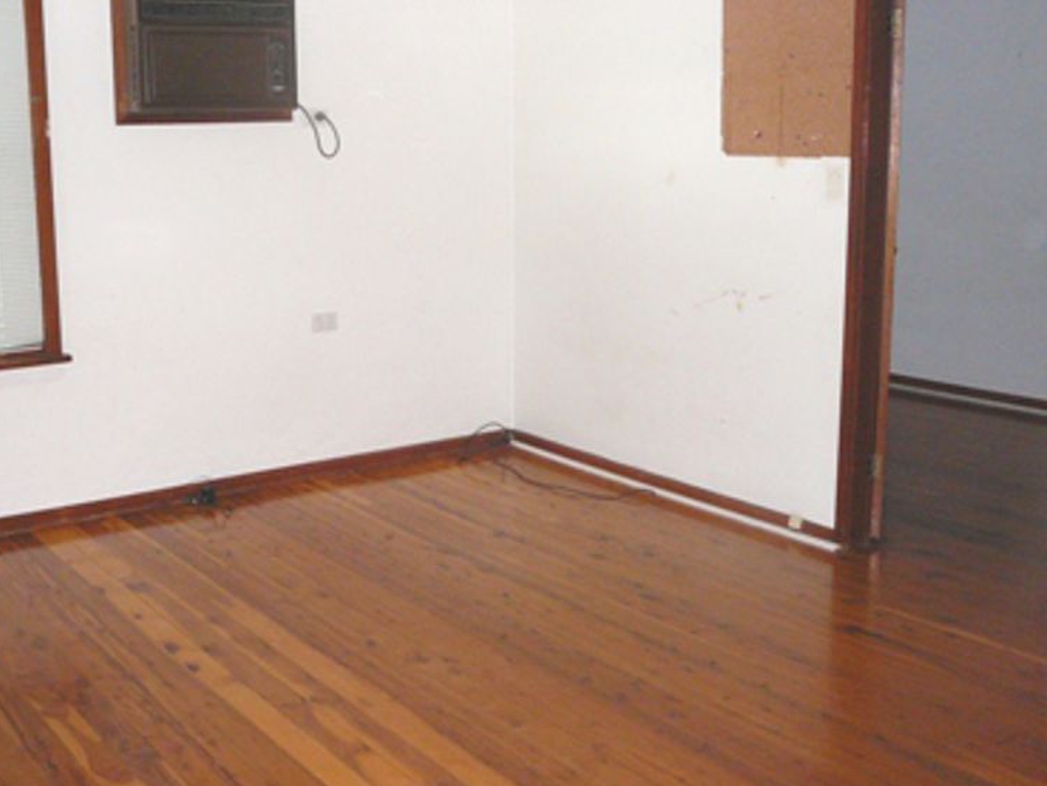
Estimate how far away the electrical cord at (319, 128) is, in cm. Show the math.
Endpoints: (302, 104), (331, 160)
Physical span ≈ 26.5 cm
Span in the image = √((331 - 302)² + (160 - 104)²) = 63 px
Focal length ≈ 1280 px
Depth = focal length · physical span / span in the image = 1280 · 26.5 / 63 = 538.4 cm
